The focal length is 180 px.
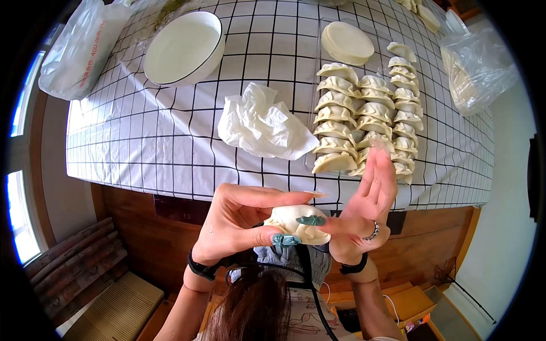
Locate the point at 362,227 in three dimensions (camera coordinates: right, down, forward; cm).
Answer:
(6.9, 3.8, 12.1)

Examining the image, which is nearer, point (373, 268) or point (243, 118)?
point (243, 118)

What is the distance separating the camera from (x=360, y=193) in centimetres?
16.6

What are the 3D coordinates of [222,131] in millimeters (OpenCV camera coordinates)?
(-71, -63, 222)

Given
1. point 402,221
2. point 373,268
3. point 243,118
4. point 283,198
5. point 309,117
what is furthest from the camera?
point 402,221

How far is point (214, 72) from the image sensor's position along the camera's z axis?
22.7cm

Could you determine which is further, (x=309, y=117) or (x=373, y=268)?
(x=373, y=268)

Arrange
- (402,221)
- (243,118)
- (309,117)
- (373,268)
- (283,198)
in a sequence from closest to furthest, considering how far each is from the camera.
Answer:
(283,198)
(243,118)
(309,117)
(373,268)
(402,221)

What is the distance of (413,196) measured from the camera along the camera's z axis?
24.6cm

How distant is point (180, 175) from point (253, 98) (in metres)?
0.169

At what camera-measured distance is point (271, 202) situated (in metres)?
0.140

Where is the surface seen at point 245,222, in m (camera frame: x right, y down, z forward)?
(-0.031, 0.047, 0.182)

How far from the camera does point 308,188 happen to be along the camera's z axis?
0.253 meters

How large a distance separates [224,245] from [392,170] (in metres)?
0.148

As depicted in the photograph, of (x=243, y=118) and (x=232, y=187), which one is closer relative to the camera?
(x=232, y=187)

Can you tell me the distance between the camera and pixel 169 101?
0.232 m

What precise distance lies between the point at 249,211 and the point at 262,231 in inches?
1.79

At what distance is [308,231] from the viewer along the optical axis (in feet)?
0.410

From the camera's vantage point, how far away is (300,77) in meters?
0.227

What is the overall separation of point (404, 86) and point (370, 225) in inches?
10.21

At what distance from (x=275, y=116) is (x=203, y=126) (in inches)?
4.43

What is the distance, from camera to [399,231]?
562mm

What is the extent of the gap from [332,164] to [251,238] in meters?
0.147
